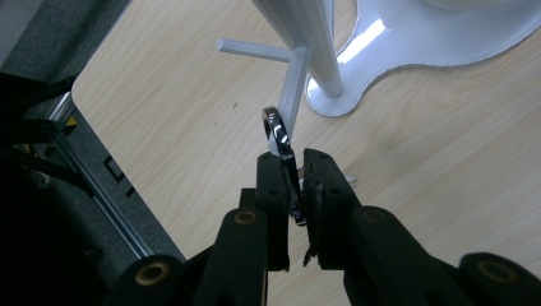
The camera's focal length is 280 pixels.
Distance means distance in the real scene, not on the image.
Quick check: how far is pixel <114, 218> from pixel <151, 75>? Answer: Approximately 42.2in
Quick check: how far is pixel <133, 133> from pixel <470, 189>? Answer: Approximately 15.9in
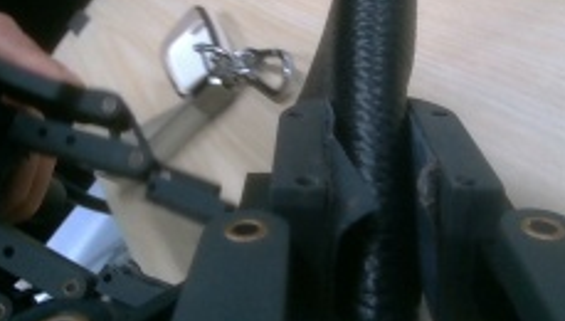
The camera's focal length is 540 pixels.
Quick check: how far is pixel <507, 45> from pixel <196, 198>? Answer: Approximately 4.5in
Quick check: how far is pixel <260, 235> from pixel <509, 82>? Answer: Approximately 4.9in
